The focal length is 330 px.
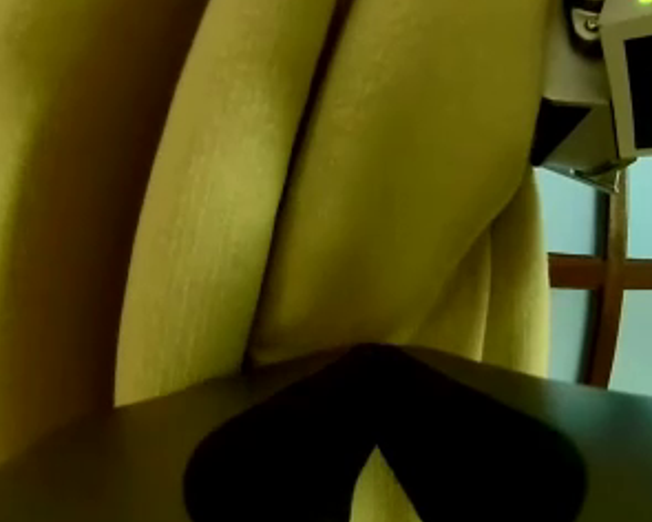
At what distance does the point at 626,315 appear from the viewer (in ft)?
1.11

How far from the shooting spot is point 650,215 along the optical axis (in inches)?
12.60

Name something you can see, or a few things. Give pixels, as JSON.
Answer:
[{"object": "curtain", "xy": [339, 63]}]

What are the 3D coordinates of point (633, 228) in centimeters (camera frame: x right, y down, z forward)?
(39.1, -2.1, 32.4)

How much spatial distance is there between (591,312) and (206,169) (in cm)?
44.3

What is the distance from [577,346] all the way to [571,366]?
0.03 meters

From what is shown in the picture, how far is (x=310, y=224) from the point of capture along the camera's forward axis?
9.6cm

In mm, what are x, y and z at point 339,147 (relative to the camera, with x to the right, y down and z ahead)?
(3, -32, 90)

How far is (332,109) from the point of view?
0.290 feet

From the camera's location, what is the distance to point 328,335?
0.10m

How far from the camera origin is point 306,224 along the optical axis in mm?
96

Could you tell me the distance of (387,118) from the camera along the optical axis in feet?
0.29

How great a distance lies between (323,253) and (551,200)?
0.35m

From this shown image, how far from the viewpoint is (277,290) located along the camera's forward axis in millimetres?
100
